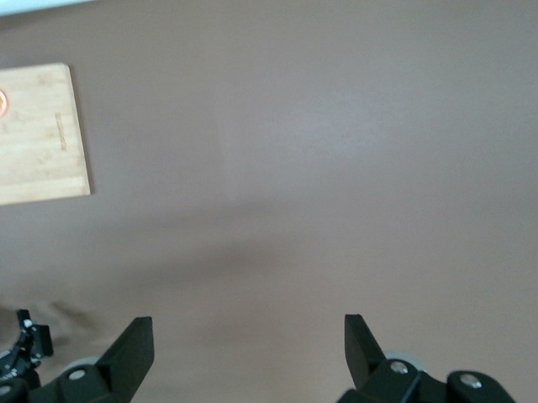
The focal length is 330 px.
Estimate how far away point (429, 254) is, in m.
0.612
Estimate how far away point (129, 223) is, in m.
0.625
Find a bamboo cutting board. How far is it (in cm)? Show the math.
Location: (42, 151)
Opposite edges: (29, 67), (45, 199)
Size in pixels = sqrt((45 - 29)**2 + (199 - 67)**2) = 133 px
Physical size ~ 24.1 cm
Depth = focal length * physical size / size in pixels = 330 * 24.1 / 133 = 59.8 cm
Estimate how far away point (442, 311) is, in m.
0.623
